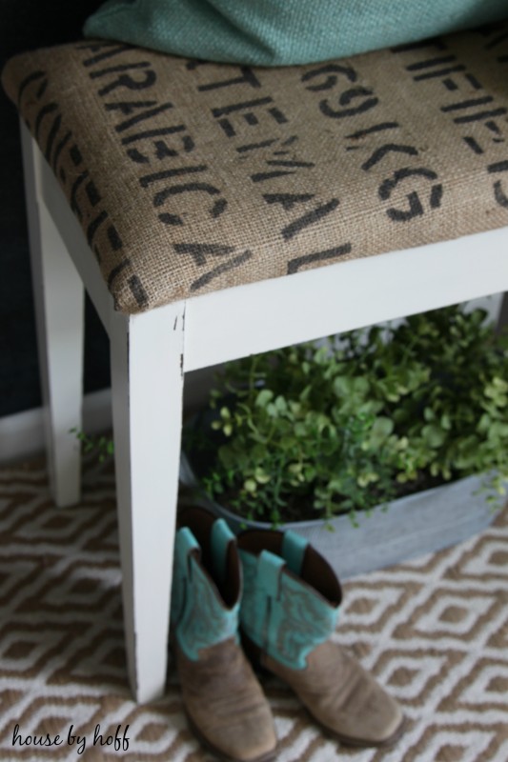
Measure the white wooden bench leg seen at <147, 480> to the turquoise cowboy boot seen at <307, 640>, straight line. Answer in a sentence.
The white wooden bench leg seen at <147, 480> and the turquoise cowboy boot seen at <307, 640> sit about 0.3 m from each other.

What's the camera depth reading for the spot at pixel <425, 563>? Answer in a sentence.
Seen from the camera, the spot at pixel <425, 563> lies at a depth of 1.7 m.

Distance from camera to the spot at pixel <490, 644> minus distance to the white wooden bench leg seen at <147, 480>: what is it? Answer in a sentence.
Relative to the white wooden bench leg seen at <147, 480>, the spot at pixel <490, 644> is further back by 0.3 m.

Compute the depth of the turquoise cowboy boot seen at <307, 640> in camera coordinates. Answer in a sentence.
From where the picture was taken, the turquoise cowboy boot seen at <307, 640> is about 1.4 m away.

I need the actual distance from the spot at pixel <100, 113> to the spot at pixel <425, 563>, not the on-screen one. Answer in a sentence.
The distance from the spot at pixel <100, 113> to the spot at pixel <425, 563> is 0.7 m.

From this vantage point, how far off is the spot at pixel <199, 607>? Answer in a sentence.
From where the picture was taken, the spot at pixel <199, 607> is about 1.4 m away.

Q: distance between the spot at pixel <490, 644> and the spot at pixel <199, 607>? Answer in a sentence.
Measured in 3D, the distance from the spot at pixel <490, 644> to the spot at pixel <199, 607> is 0.4 m.

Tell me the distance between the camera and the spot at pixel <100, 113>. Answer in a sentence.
The depth at the spot at pixel <100, 113> is 1.2 m.

